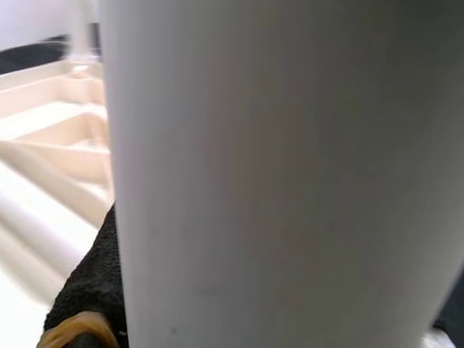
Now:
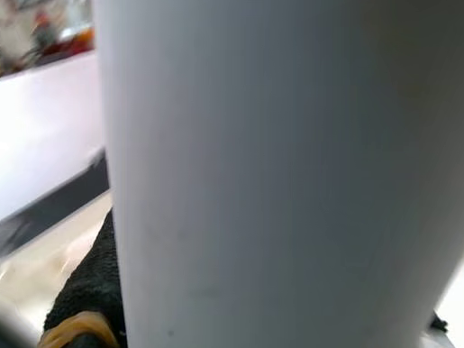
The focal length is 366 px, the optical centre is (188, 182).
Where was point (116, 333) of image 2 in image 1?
on the gripper
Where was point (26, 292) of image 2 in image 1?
out of view
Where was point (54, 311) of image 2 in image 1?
on the gripper
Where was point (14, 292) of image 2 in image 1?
out of view
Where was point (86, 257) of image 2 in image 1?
on the gripper
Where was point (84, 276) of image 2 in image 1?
on the gripper
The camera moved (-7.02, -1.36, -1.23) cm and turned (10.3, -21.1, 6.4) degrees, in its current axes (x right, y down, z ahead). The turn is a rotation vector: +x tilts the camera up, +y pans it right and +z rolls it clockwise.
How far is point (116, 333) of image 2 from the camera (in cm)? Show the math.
Same point in image 1: it moves with the camera, so can't triangulate
Depth ≈ 6.9 cm
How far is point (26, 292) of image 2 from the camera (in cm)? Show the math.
Same point in image 1: out of view, so can't triangulate
Depth ≈ 34.1 cm
